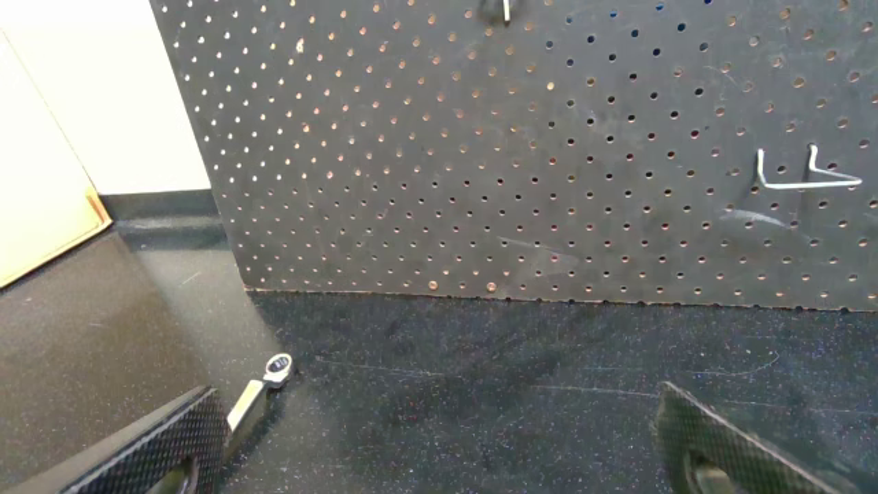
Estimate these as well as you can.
Prompt: Is it true that the small bracket at 848,180 is anywhere but the right half of the image?
Response: No

Prompt: Which direction, right or left, in the camera's frame, would you tell someone to slide the small bracket at 848,180 so it sits level with the gripper side to side?
Response: Left

